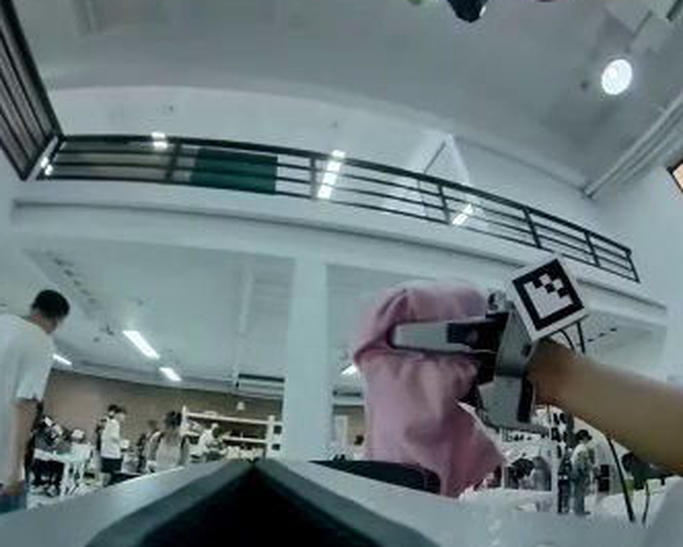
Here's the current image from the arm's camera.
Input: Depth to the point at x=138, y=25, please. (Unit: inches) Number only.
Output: 123
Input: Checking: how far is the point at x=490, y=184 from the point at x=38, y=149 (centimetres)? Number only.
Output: 543
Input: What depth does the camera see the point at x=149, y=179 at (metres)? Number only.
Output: 2.49
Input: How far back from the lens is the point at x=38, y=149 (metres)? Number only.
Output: 2.02
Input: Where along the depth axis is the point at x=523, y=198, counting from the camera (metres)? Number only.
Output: 4.44
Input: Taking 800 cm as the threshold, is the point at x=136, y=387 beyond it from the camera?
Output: No.
